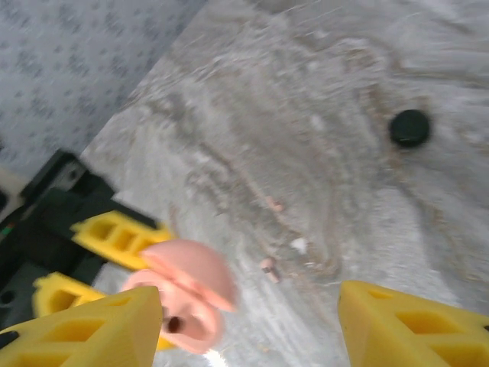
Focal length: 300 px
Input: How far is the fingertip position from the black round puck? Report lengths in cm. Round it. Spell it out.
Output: thirty-four centimetres
